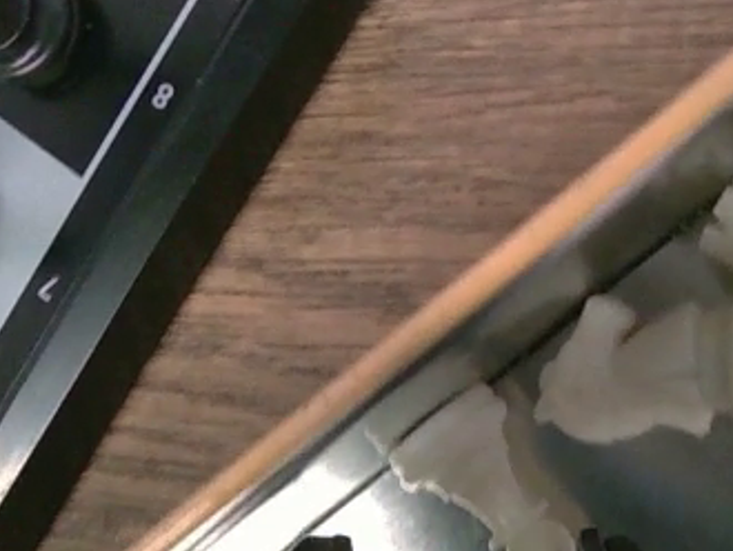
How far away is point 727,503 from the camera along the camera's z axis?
0.104 meters

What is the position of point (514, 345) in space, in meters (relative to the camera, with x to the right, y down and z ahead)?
(0.018, 0.009, 0.106)

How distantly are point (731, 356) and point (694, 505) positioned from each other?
0.026 m

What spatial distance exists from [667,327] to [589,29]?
0.047 meters

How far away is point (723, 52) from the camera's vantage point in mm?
112

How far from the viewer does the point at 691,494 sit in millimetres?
105

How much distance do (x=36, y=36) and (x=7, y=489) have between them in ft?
0.212

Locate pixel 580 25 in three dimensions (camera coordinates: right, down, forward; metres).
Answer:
(0.030, -0.035, 0.120)

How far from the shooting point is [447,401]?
0.104 metres

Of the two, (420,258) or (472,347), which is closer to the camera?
(472,347)

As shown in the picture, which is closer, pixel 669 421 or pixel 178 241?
pixel 669 421

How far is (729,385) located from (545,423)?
2.9 cm

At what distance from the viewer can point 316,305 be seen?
13.0cm

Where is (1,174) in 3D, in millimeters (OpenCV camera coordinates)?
(-54, -15, 133)

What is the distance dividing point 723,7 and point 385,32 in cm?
4.9

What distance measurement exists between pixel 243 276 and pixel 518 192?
1.74 inches

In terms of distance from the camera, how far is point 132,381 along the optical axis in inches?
5.40

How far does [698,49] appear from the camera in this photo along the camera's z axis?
113 mm

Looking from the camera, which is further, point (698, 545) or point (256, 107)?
point (256, 107)

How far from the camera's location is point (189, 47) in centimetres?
12.3

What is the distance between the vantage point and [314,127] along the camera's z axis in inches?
5.24
